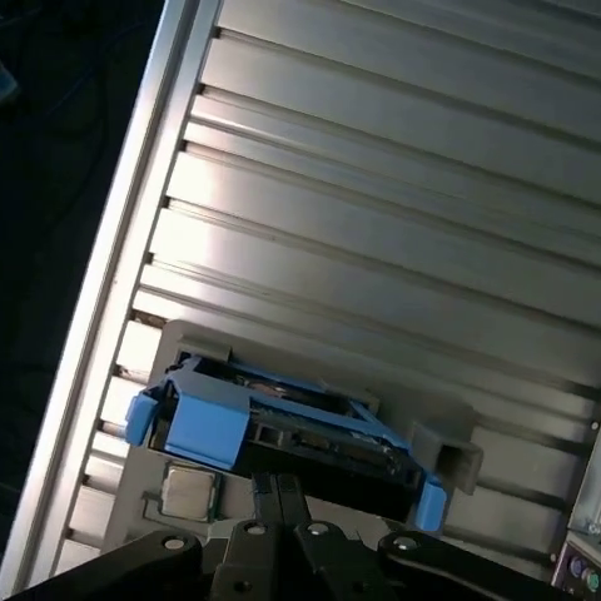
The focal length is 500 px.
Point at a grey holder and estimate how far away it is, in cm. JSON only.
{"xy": [443, 433], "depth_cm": 30.5}
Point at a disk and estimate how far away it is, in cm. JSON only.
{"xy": [279, 420], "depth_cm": 19.3}
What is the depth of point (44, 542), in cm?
34.2
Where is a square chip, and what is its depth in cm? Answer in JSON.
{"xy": [187, 492], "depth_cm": 31.9}
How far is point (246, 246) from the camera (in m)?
0.34
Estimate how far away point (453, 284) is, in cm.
33.4
